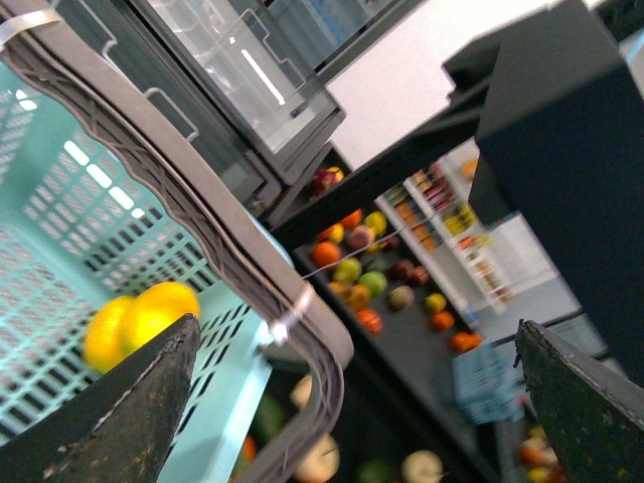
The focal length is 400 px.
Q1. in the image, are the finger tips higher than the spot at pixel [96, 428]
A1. yes

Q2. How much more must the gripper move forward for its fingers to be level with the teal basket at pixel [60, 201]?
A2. 28.0 cm

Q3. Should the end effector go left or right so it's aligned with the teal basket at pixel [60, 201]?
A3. left

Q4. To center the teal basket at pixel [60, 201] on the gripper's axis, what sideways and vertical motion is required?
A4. left: 26.2 cm and down: 8.7 cm

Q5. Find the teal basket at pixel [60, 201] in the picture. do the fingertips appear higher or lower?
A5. lower

